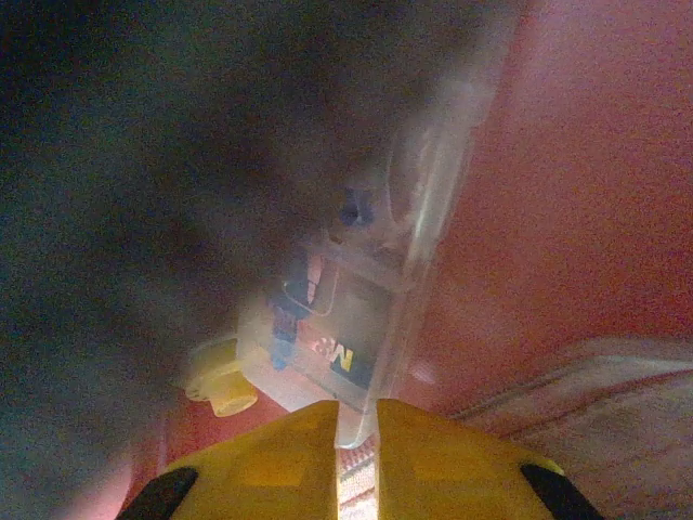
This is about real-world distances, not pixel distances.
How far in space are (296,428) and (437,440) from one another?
0.03 m

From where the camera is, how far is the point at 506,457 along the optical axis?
2.54 inches

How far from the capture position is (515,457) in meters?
0.06

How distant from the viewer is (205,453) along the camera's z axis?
0.07m

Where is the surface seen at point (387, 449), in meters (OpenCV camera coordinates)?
(0.007, 0.030, 0.068)

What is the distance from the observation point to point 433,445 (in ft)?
0.23

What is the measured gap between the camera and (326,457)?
6.7 centimetres

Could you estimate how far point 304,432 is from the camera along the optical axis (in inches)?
2.94

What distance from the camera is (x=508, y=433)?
4.45 inches

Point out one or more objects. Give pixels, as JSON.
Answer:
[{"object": "clear plastic case", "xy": [347, 325]}]

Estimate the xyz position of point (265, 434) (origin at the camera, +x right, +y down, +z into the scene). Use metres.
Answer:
(-0.014, 0.030, 0.074)

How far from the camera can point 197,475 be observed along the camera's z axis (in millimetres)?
62
